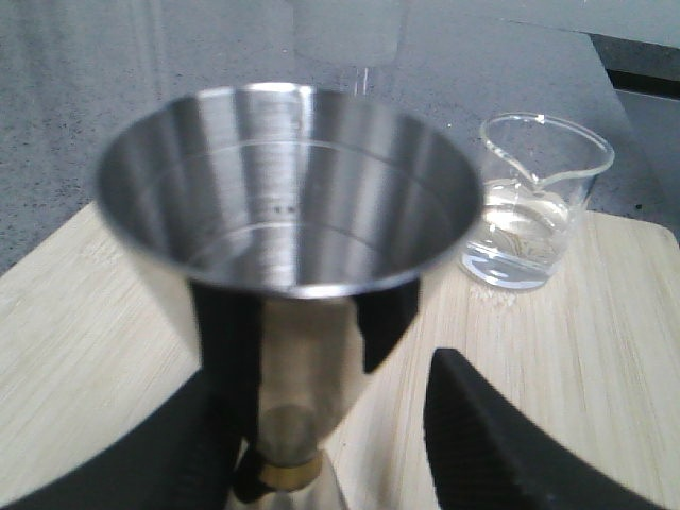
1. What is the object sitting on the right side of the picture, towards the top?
It is a small clear beaker with a pouring spout.
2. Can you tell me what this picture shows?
A shiny metal cone-shaped cup stands between dark gripper fingers on a pale wooden board, with clear glassware behind it on a dark speckled surface.
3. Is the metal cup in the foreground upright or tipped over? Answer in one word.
Upright
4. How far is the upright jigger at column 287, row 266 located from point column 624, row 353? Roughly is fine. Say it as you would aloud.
One hundred sixty-four millimetres
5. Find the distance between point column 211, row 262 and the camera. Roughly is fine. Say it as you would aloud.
Eighty-nine millimetres
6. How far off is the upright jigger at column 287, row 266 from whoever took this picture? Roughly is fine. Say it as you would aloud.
Ninety-seven millimetres
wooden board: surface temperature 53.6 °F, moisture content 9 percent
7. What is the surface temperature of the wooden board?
The surface temperature of the wooden board is 53.6 °F.
